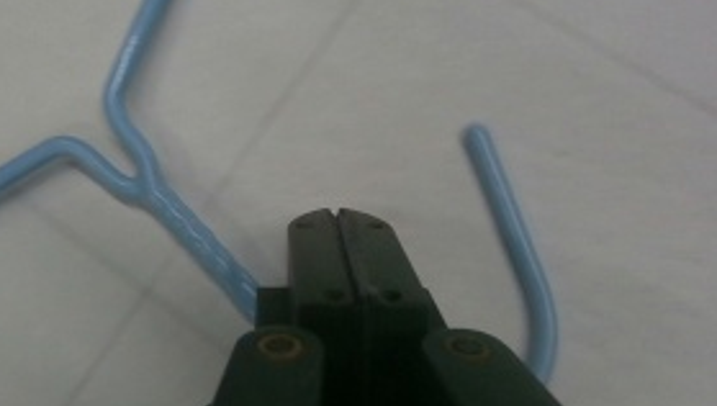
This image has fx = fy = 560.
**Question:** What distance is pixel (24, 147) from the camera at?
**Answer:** 114 mm.

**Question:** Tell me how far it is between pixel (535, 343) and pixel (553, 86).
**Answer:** Around 51 mm.

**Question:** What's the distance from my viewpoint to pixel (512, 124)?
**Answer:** About 117 mm.

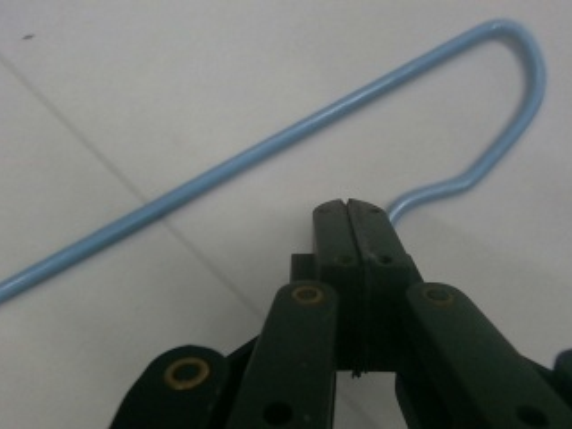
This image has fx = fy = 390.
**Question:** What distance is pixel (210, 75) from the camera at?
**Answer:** 127 mm.

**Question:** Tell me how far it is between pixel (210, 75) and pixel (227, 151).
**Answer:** Around 27 mm.

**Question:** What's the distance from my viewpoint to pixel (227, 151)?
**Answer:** About 121 mm.

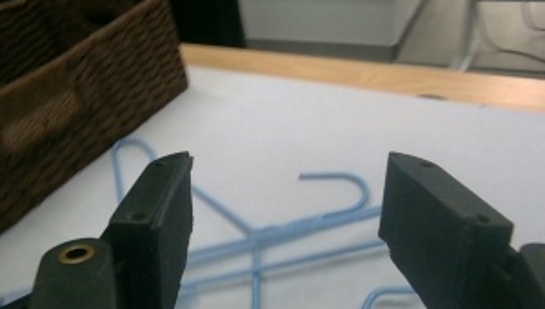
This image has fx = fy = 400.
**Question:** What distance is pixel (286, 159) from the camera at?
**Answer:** 364 mm.

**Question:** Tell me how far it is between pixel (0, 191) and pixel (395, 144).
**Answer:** Around 350 mm.

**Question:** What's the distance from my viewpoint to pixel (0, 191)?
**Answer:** About 329 mm.

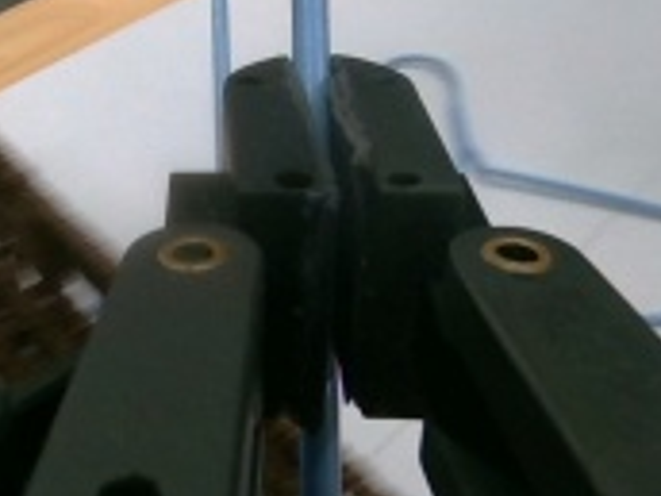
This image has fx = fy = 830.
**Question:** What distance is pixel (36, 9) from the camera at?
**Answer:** 547 mm.

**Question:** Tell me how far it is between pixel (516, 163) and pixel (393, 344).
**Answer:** Around 372 mm.

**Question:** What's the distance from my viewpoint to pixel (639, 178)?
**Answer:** About 445 mm.

